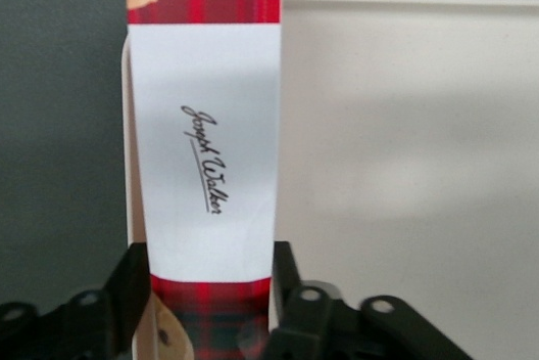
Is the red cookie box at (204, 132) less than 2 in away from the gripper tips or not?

Nope

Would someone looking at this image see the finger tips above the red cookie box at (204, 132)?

Nope

